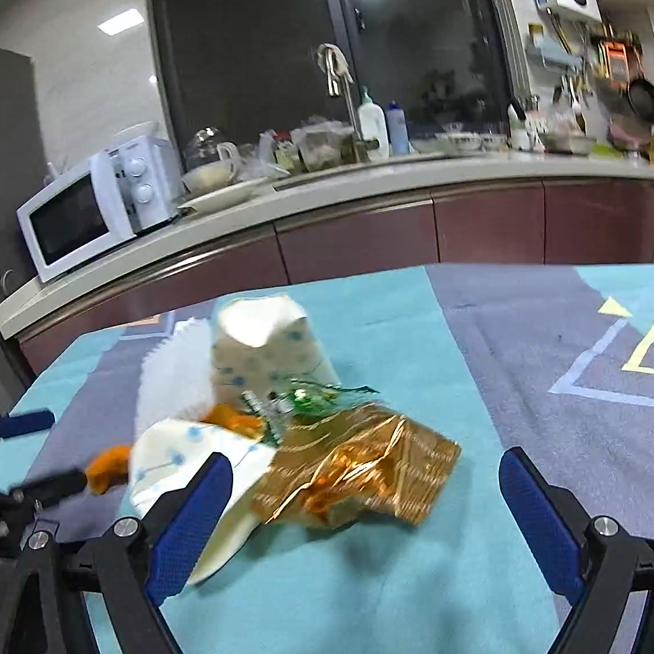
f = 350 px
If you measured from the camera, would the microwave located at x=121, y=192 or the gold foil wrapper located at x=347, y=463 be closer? The gold foil wrapper.
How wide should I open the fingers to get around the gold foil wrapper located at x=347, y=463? 52 mm.
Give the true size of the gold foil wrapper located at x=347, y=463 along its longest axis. 89 mm.
